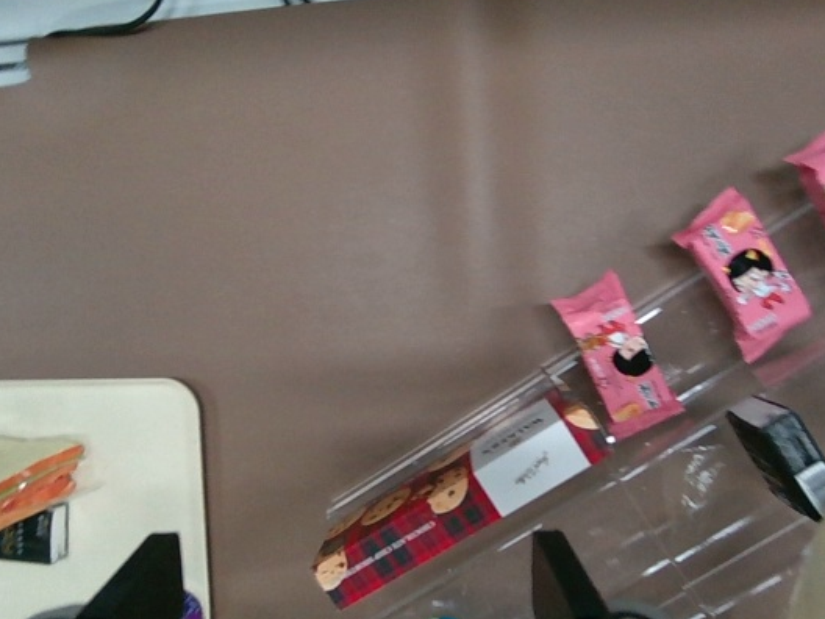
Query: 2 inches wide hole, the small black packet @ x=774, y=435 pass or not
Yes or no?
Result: yes
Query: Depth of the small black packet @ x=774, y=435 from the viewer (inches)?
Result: 14.8 inches
